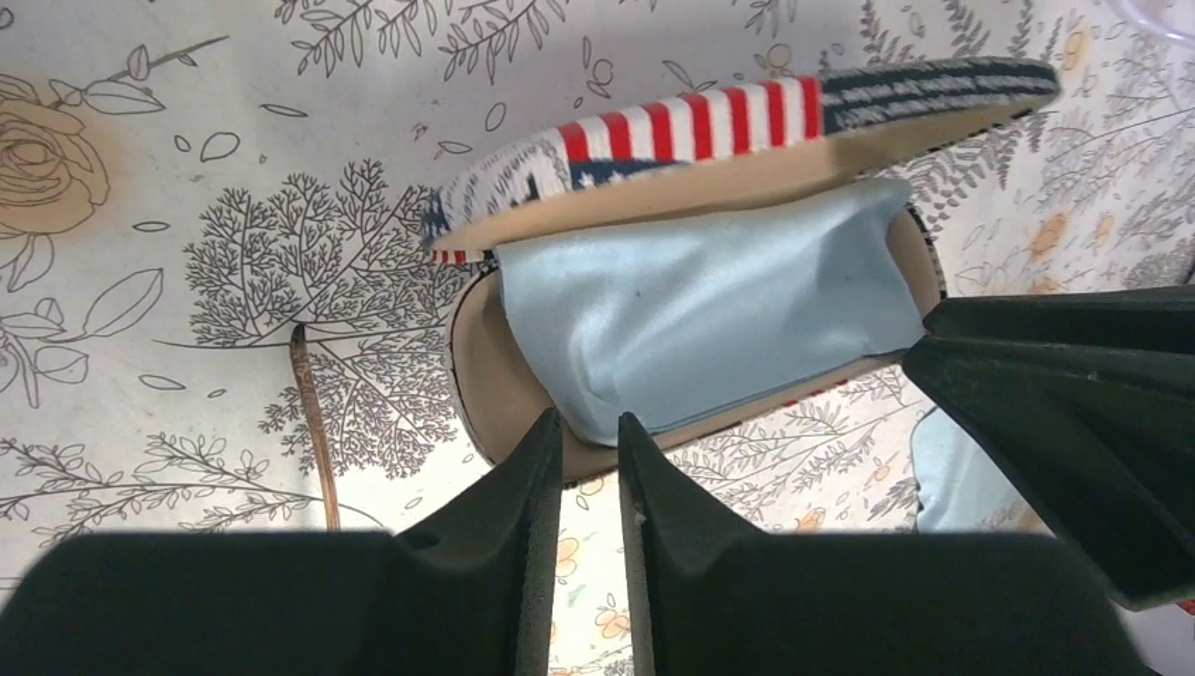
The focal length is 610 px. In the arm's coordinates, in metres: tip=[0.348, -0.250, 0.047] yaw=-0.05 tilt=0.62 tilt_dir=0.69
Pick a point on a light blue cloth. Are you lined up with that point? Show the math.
Light blue cloth: pixel (678, 316)
Going straight down, the gripper lands at: (584, 412)
Error right in the image ~ 0.030 m
Error up in the image ~ 0.019 m
Image right, in the arm's axes = (cos(yaw), sin(yaw)) = (cos(-0.05), sin(-0.05)) = (0.999, -0.050)
Image up, in the arm's axes = (-sin(yaw), cos(yaw)) = (0.050, 0.999)
Move = error right * image right + error up * image up = 0.030 * (0.999, -0.050) + 0.019 * (0.050, 0.999) = (0.031, 0.017) m
Target = tip + move = (0.348, -0.250) + (0.031, 0.017) = (0.379, -0.233) m
Length of the move = sqrt(0.031**2 + 0.017**2) = 0.035 m
Lined up (within 0.02 m)? 0.035 >= 0.02, so no
